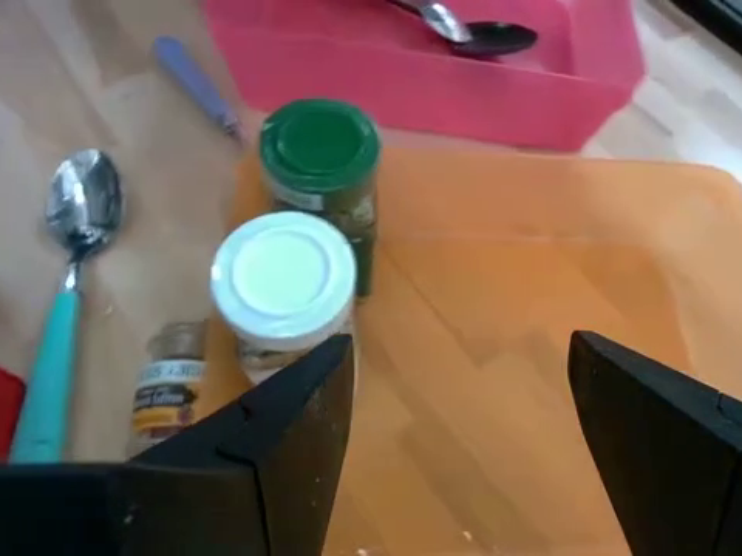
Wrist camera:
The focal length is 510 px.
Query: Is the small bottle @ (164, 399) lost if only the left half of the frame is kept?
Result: no
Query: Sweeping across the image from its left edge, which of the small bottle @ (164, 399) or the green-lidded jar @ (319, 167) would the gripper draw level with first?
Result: the small bottle
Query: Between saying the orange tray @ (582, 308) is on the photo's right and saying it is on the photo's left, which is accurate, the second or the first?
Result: the first
